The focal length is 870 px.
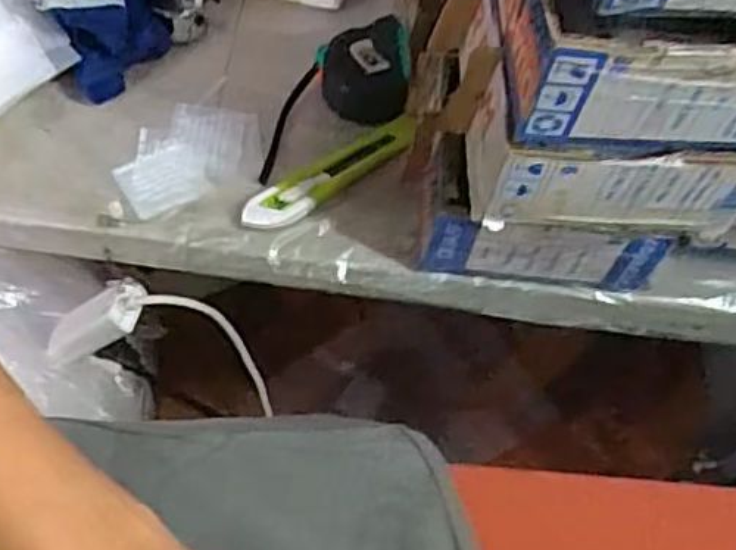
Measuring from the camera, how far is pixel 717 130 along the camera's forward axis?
47.1 cm

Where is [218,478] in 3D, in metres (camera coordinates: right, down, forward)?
(-0.069, 0.093, 0.398)

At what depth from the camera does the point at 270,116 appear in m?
0.676

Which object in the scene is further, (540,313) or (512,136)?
(540,313)

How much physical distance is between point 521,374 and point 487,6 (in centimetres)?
101.1

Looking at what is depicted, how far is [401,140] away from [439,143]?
8.4cm

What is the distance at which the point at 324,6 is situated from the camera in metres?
0.749

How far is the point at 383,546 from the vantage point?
392mm

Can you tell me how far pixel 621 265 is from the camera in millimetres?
598

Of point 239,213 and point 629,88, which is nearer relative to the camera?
point 629,88

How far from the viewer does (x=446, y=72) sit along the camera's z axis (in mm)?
640

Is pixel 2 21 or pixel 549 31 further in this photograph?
pixel 2 21

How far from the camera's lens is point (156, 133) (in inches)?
26.29

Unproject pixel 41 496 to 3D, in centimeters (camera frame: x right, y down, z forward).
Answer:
(-12.0, 8.1, 31.5)

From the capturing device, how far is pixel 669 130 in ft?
1.547

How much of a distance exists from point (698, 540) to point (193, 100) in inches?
19.07

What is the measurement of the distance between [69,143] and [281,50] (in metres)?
0.189

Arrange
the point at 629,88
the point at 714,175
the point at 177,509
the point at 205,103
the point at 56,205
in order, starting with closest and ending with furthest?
the point at 177,509, the point at 629,88, the point at 714,175, the point at 56,205, the point at 205,103

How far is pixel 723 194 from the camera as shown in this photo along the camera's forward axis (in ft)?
1.687

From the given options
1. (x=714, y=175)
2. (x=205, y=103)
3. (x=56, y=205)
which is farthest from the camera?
(x=205, y=103)

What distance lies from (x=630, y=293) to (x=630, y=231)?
0.093 meters

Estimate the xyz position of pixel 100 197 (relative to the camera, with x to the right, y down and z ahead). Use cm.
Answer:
(-19.7, -5.7, 63.2)

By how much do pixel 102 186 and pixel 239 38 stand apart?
18.5 centimetres
